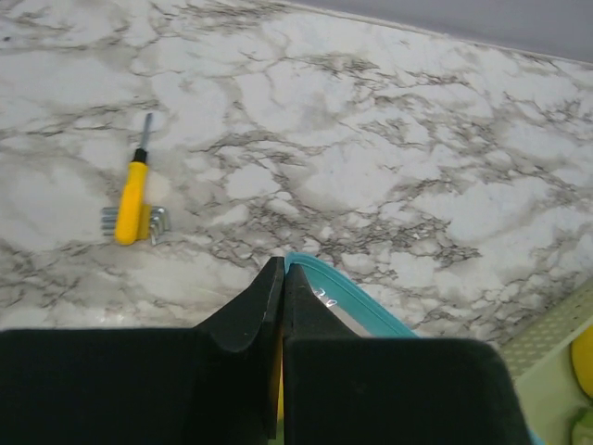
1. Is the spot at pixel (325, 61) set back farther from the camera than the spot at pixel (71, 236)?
Yes.
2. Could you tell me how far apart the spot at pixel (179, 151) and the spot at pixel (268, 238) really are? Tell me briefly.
Approximately 131mm.
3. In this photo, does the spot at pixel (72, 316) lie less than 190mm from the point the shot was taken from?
No.
